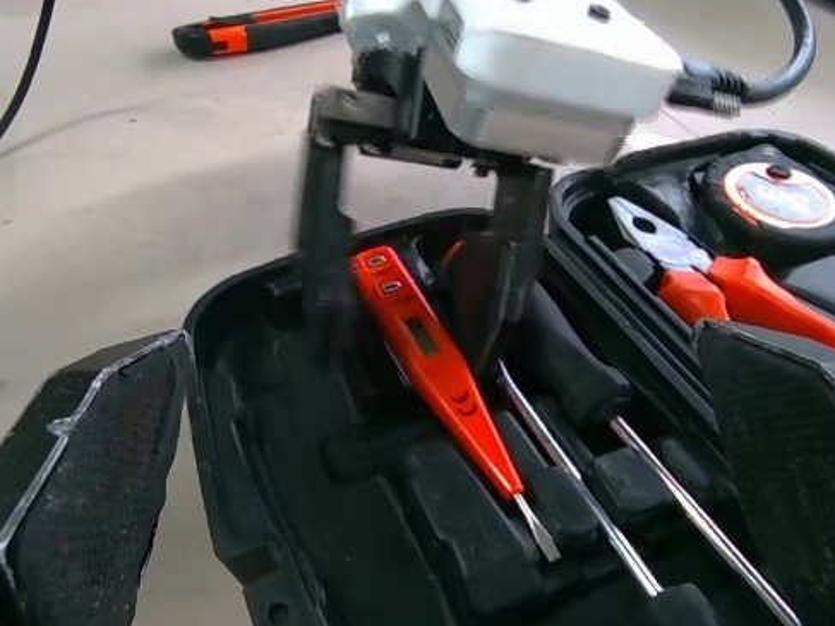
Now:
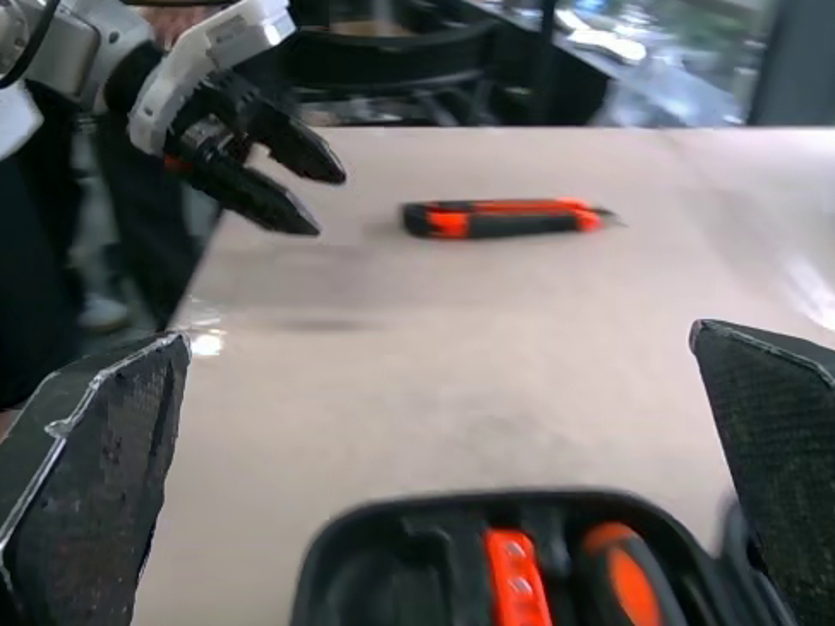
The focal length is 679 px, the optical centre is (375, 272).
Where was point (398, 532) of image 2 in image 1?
[268, 296]
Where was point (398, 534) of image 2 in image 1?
[268, 298]
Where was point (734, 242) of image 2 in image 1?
hidden
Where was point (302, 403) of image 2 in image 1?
[126, 229]
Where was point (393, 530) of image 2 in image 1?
[263, 298]
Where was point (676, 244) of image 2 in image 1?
hidden
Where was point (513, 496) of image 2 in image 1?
[367, 234]
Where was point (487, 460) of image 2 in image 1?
hidden
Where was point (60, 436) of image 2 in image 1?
on the gripper
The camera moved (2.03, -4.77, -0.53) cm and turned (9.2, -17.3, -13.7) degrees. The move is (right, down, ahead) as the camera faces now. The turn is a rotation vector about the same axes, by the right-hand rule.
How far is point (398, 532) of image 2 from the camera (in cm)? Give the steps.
In image 1: (268, 296)
Lens distortion: small
Corrected for the turn = (268, 296) rotated by (-9.2, 17.3, 13.7) degrees = (457, 404)
Shift in y = 404 − 532 = -128 px
Pixels from centre = 404 − 272 = 132 px
Depth = (focal length × move down − pixels from centre × move ahead) / shift = (679 × (-4.77) − 132 × (-0.53)) / (-128) = (-3238.83 − (-69.96)) / (-128) = -3168.87 / (-128) = 24.8 cm
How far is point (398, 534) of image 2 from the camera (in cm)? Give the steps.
In image 1: (268, 298)
Lens distortion: small
Corrected for the turn = (268, 298) rotated by (-9.2, 17.3, 13.7) degrees = (456, 406)
Shift in y = 406 − 534 = -128 px
Pixels from centre = 406 − 272 = 134 px
Depth = (focal length × move down − pixels from centre × move ahead) / shift = (679 × (-4.77) − 134 × (-0.53)) / (-128) = (-3238.83 − (-71.02)) / (-128) = -3167.81 / (-128) = 24.7 cm
